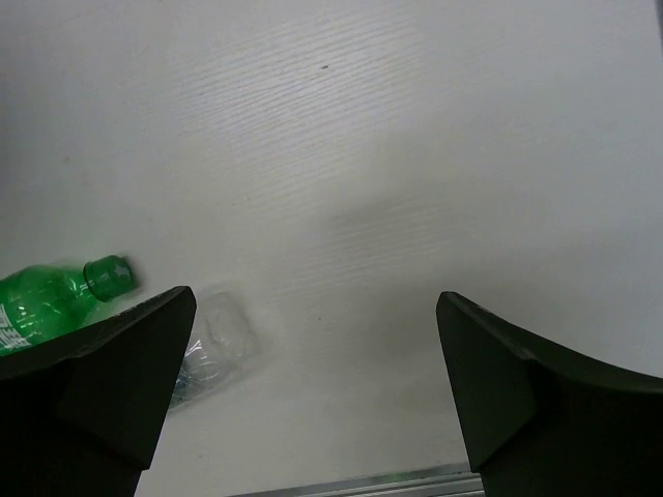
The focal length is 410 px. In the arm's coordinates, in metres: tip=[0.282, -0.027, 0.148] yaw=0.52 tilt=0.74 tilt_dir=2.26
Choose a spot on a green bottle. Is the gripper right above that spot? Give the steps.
Green bottle: pixel (47, 302)
Spot straight below the gripper: (353, 246)
Offset right in the picture ≈ -0.209 m
Offset up in the picture ≈ -0.038 m
Picture right, in the arm's axes = (cos(yaw), sin(yaw)) = (cos(0.52), sin(0.52)) = (0.868, 0.497)
Picture up, in the arm's axes = (-sin(yaw), cos(yaw)) = (-0.497, 0.868)
Move = offset right · picture right + offset up · picture up = -0.209 · (0.868, 0.497) + (-0.038) · (-0.497, 0.868) = (-0.163, -0.137) m
New position = tip + move = (0.282, -0.027) + (-0.163, -0.137) = (0.119, -0.164) m
Length of the move = √((-0.163)² + (-0.137)²) = 0.213 m
Lined up (within 0.02 m)? 0.213 ≥ 0.02, so no
